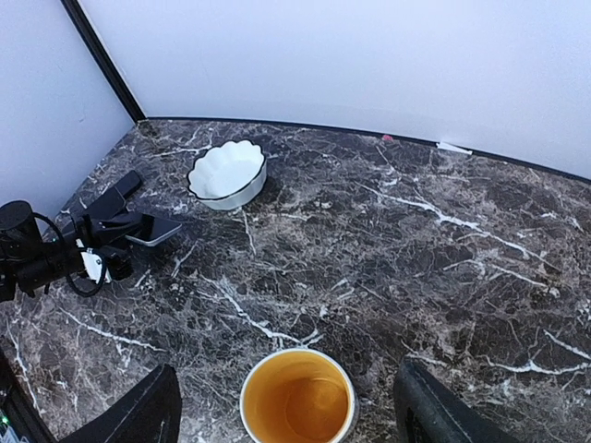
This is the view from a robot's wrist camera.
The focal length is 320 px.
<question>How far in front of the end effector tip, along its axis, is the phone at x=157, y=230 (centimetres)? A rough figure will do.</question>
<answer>34 cm</answer>
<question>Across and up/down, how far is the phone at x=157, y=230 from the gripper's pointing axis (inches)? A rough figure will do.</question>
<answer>left: 8 in, down: 5 in</answer>
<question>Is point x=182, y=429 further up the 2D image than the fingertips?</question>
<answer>no</answer>
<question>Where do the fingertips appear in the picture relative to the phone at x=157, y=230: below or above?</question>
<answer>below</answer>
